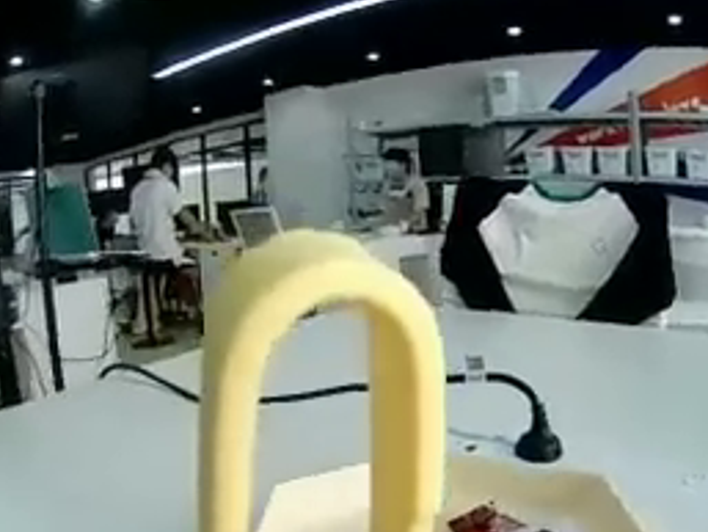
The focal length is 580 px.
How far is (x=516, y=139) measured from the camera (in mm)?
5238

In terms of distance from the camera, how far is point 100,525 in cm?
32.0

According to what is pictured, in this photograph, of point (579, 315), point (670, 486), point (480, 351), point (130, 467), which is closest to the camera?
point (670, 486)

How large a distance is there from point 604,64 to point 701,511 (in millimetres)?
5346

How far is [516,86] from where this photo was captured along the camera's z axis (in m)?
5.02

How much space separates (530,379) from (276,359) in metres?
0.33

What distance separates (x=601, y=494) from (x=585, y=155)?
16.042 ft

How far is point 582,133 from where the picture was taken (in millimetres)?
4876

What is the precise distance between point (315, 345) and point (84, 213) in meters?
1.25

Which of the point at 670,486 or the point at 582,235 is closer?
the point at 670,486

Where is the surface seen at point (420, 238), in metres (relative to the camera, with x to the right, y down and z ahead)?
(0.454, -0.196, 3.994)

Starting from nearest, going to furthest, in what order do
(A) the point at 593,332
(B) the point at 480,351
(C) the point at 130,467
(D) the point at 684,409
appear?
(C) the point at 130,467 → (D) the point at 684,409 → (B) the point at 480,351 → (A) the point at 593,332

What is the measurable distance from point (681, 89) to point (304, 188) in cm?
384.5

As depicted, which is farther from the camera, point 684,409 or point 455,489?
point 684,409

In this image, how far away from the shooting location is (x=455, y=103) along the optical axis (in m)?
5.51

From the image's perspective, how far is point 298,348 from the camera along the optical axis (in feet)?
2.63

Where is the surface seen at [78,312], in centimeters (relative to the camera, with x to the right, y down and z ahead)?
(-96.2, 13.7, 187.3)

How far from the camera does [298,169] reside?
6060mm

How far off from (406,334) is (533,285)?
3.530ft

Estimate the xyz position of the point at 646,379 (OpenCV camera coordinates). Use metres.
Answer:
(0.337, 0.115, 0.598)

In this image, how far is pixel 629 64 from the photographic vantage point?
4.63m

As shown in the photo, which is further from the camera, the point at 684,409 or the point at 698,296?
the point at 698,296

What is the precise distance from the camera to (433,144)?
4.01m
